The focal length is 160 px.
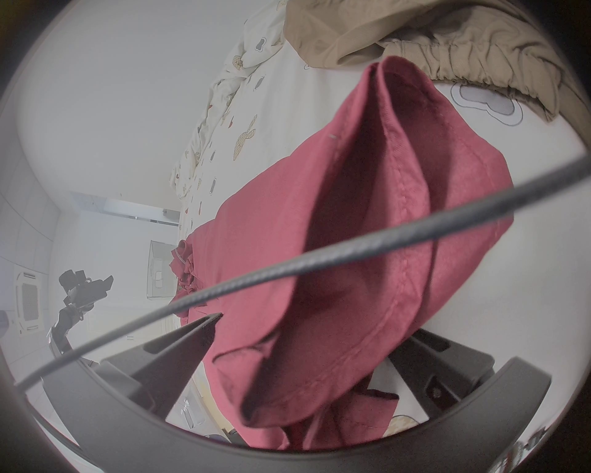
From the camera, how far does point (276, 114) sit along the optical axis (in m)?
0.168

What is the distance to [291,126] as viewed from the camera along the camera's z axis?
13.9cm

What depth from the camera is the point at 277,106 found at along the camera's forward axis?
17.2 centimetres

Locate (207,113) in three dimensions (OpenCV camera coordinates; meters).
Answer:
(-0.424, -0.604, 0.590)

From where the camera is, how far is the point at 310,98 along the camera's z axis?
0.124 m

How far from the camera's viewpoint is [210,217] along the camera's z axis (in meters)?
0.336

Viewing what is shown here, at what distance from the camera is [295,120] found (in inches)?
5.39

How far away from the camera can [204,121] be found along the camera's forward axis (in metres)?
0.606

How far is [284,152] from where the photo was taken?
0.468 feet

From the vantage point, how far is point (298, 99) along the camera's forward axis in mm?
138
